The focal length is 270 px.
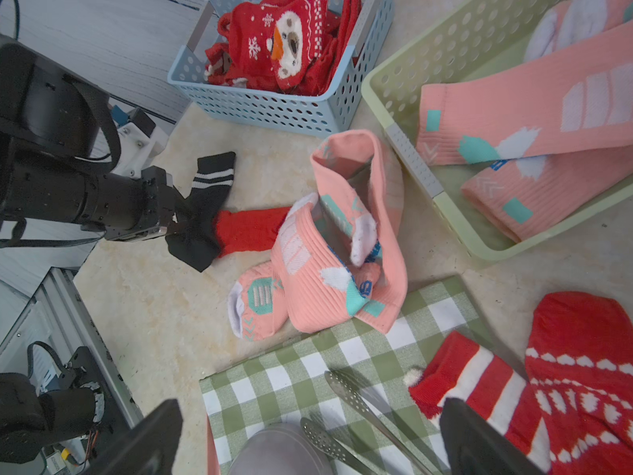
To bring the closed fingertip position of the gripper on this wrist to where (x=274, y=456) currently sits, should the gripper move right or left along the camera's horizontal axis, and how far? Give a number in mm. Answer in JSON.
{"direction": "left", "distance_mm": 38}

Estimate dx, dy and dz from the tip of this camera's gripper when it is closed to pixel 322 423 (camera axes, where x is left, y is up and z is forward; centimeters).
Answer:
(-0.7, -12.6, 17.7)

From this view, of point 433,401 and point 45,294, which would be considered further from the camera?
point 45,294

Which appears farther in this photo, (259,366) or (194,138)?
(194,138)

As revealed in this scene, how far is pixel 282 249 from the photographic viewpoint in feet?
0.952

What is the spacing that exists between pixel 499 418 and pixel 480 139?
0.236m

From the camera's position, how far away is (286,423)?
0.916 ft

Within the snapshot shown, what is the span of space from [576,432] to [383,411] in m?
0.143

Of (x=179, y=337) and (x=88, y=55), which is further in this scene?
(x=88, y=55)

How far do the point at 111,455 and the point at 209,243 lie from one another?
322 millimetres

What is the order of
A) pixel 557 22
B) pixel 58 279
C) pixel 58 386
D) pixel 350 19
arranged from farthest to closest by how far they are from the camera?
pixel 58 279 > pixel 58 386 > pixel 350 19 > pixel 557 22

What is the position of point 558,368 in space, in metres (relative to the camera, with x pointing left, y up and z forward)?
(-0.191, -0.097, 0.207)

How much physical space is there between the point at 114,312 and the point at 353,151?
46.3 cm

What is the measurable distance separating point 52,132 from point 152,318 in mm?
281

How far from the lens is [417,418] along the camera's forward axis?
0.239 metres

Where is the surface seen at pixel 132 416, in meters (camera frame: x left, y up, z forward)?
(0.265, -0.240, 0.365)

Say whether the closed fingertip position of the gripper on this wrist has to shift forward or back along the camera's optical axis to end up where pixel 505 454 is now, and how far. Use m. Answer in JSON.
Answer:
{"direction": "back", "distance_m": 0.029}

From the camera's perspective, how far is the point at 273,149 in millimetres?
407

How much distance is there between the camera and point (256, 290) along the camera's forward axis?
0.329 m

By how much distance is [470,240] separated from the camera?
0.650ft

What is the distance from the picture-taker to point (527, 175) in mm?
251

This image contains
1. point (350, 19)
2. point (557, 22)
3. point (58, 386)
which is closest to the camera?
point (557, 22)

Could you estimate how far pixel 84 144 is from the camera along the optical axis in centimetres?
23.0

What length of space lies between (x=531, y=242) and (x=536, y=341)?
0.294 feet

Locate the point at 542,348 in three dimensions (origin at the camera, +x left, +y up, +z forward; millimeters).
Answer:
(-185, -85, 216)

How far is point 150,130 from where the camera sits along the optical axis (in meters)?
0.322

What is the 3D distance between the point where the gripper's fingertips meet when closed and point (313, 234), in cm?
18.1
